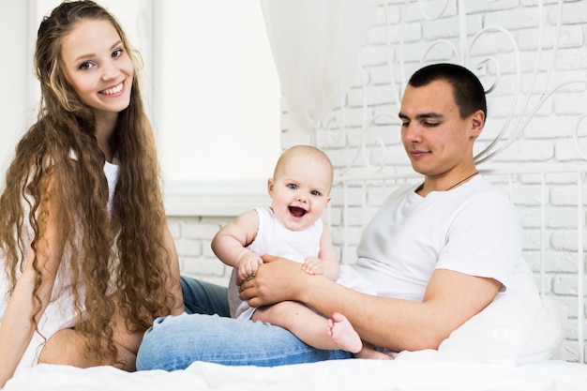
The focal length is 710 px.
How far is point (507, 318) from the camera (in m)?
1.66
